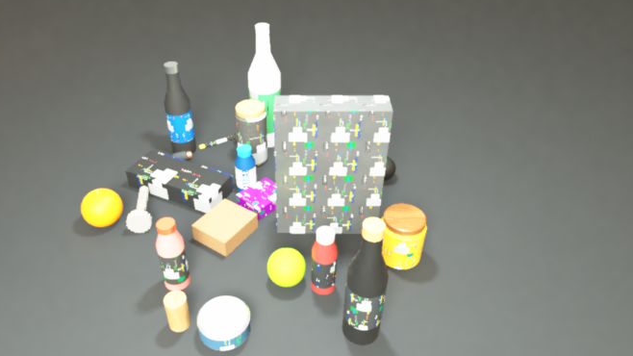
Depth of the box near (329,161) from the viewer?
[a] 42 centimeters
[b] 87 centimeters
b
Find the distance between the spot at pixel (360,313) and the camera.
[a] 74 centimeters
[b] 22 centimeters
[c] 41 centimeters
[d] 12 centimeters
a
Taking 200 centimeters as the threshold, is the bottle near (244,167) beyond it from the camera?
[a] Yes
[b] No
b
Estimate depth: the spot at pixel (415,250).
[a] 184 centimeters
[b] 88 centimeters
b
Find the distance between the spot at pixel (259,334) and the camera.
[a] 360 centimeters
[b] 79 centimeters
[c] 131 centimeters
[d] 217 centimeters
b
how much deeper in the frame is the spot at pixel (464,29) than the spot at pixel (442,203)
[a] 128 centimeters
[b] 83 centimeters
b
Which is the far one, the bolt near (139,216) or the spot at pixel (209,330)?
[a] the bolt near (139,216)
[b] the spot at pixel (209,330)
a
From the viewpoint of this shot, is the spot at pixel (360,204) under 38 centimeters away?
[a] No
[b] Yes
a
